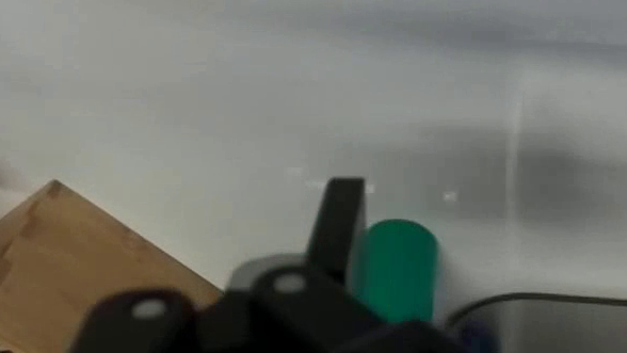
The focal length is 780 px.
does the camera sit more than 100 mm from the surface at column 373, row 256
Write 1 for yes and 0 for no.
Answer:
1
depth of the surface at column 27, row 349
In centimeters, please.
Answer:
27.8 cm
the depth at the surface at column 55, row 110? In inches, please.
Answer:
11.2 in
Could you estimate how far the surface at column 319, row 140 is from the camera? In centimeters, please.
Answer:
27.1 cm
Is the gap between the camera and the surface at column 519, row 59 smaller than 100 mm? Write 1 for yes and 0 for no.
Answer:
0
